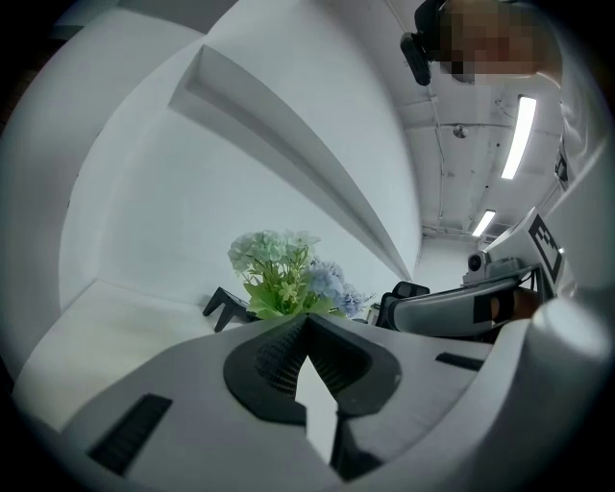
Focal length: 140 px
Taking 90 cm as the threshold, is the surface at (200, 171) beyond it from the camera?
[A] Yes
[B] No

[B]

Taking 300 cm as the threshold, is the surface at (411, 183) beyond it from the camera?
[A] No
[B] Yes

[A]

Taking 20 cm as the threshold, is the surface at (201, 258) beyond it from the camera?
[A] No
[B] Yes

[B]

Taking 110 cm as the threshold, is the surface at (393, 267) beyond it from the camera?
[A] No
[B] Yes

[B]

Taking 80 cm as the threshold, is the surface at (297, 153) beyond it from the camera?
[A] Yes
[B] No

[B]

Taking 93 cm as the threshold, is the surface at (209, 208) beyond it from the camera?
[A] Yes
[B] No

[B]

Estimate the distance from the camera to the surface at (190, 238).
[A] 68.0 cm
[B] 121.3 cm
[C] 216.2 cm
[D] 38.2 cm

[D]

